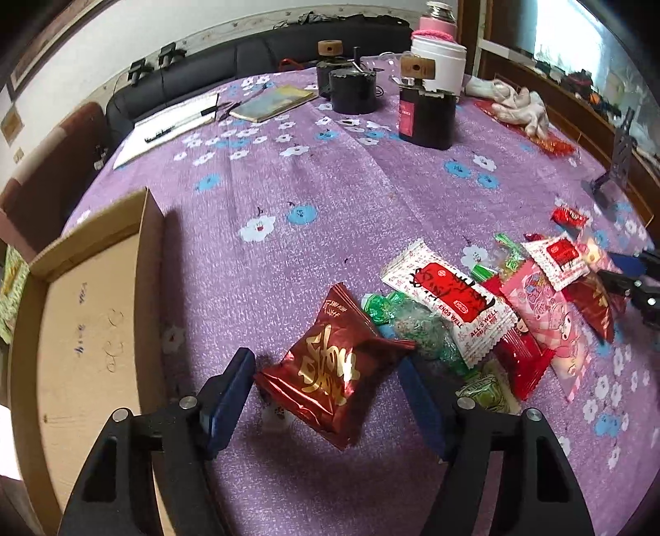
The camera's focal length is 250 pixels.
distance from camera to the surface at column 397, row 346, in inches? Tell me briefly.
Close to 4.1 inches.
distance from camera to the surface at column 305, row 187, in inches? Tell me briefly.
Close to 7.3 inches.
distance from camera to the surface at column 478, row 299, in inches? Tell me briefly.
Close to 4.4 inches.
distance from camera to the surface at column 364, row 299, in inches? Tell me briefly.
Close to 5.3 inches.
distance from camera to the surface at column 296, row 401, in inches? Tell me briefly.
Close to 3.8 inches.
